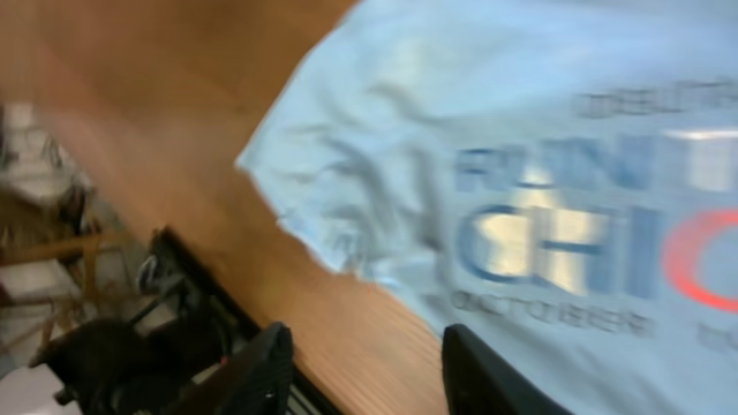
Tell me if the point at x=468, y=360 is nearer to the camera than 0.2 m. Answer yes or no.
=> Yes
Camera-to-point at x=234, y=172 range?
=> 0.40 m
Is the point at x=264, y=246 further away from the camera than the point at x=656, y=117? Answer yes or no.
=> Yes
